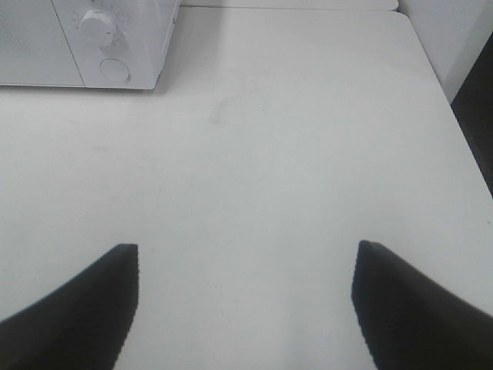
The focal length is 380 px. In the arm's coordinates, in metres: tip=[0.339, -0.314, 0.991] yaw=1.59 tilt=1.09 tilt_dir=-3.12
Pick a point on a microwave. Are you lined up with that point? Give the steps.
Microwave: pixel (115, 46)
Spot straight below the gripper: below the picture
Gap right in the picture ≈ -0.147 m
Gap up in the picture ≈ 0.355 m
Picture right, in the arm's axes = (cos(yaw), sin(yaw)) = (cos(1.59), sin(1.59)) = (-0.019, 1.000)
Picture up, in the arm's axes = (-sin(yaw), cos(yaw)) = (-1.000, -0.019)
Move = gap right × picture right + gap up × picture up = -0.147 × (-0.019, 1.000) + 0.355 × (-1.000, -0.019) = (-0.352, -0.154) m
New position = tip + move = (0.339, -0.314) + (-0.352, -0.154) = (-0.013, -0.468) m
Distance to move = √((-0.352)² + (-0.154)²) = 0.384 m
Lined up (within 0.02 m)? 0.384 ≥ 0.02, so no
